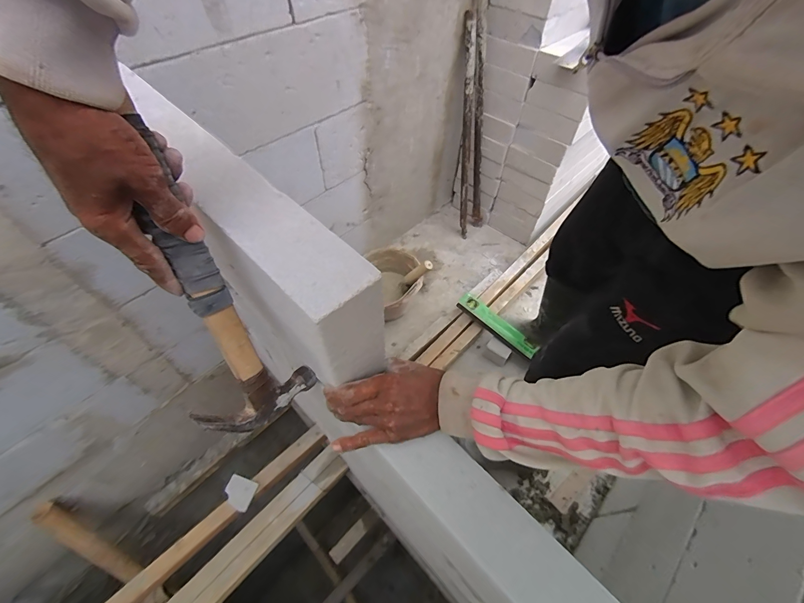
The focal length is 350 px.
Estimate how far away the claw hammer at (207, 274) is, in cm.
33.7
